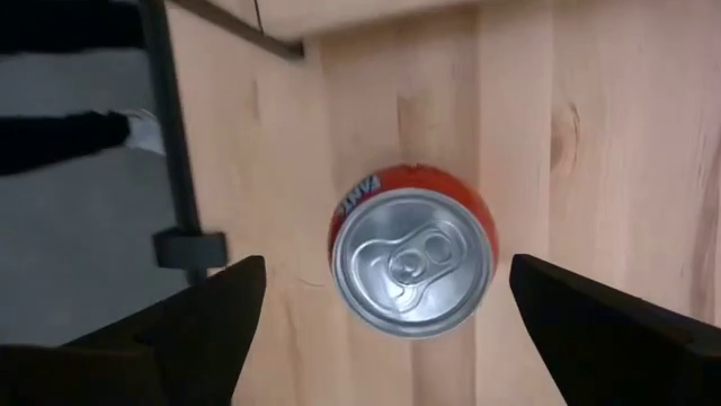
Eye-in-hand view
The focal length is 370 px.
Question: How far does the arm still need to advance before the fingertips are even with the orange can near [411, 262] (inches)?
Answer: 0.4 in along the approach axis.

